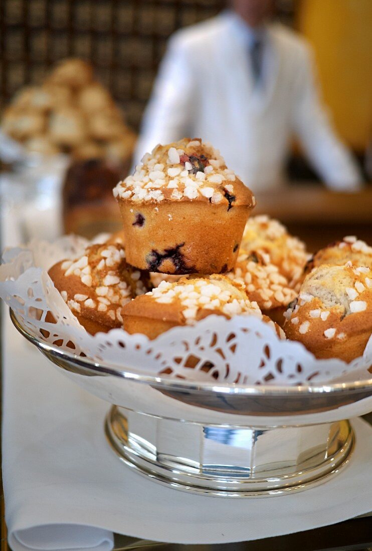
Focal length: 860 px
> Give the depth of the muffin near (187, 304) relative to the camera. Give it in millimeters. Leave out the unit.
432
> In three-dimensional space, how far apart are the golden brown muffin top near (184, 176) and the cake stand pedestal base near (228, 454)? Give it in millimeters. Leave out the unit.
153
> Report the depth value at the golden brown muffin top near (184, 176). Give it in millimeters. Leave out the unit.
476
> Work out how far the cake stand pedestal base near (228, 454) is from the camera's viewpoint. Give it in millimeters. Leave out the unit.
442
> What's the range from the camera to the point at (246, 370)? Give it in millimeters. Leave out the unit.
410
> Give the depth of the point at (215, 309) relative to the camera. Give it in millimeters. Leave out the unit.
430
> Does the point at (215, 175) lie beyond 800 millimetres of the camera? Yes or no?
no
